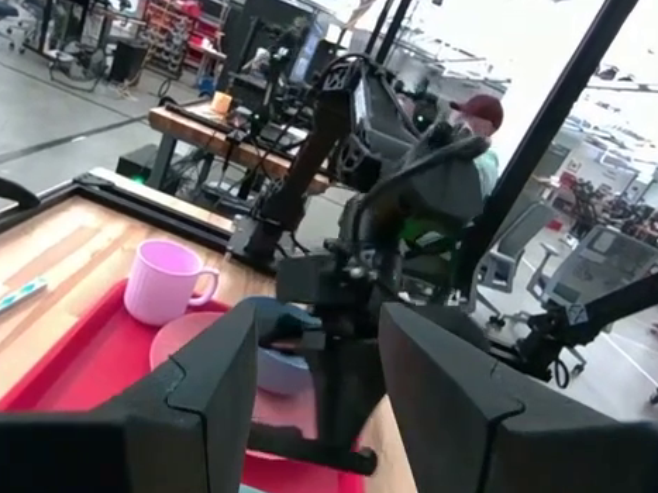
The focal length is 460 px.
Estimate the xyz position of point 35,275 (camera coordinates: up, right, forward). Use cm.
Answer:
(-3.9, -39.2, 57.2)

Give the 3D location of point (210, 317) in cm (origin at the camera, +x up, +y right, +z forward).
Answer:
(-9.9, -16.6, 62.4)

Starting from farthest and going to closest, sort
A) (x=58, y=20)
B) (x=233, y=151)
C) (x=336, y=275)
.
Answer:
(x=58, y=20)
(x=233, y=151)
(x=336, y=275)

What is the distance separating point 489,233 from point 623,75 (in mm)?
3683

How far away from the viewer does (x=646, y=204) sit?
3813mm

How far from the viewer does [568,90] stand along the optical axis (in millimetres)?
771

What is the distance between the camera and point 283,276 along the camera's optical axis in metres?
0.336

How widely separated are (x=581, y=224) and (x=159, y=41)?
4638 millimetres

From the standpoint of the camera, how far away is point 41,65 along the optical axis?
4.806 meters

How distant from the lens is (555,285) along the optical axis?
299.1 cm

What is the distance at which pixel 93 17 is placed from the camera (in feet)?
16.124

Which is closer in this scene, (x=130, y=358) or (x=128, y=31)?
(x=130, y=358)

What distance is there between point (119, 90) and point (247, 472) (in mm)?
5634

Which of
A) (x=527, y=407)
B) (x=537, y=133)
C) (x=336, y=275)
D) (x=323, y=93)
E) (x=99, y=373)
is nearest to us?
(x=527, y=407)

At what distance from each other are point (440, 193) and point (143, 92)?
579.3 cm

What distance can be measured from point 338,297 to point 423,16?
4187 mm

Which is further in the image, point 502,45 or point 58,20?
point 58,20

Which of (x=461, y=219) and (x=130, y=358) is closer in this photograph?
(x=461, y=219)

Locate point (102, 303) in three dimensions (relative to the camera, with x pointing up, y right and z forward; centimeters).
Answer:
(-7.2, -28.6, 54.8)

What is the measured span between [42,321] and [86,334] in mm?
56

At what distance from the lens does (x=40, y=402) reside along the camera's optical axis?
0.412m

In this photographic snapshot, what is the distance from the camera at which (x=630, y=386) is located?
3.494m

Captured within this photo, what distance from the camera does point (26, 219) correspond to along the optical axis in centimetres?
67.1
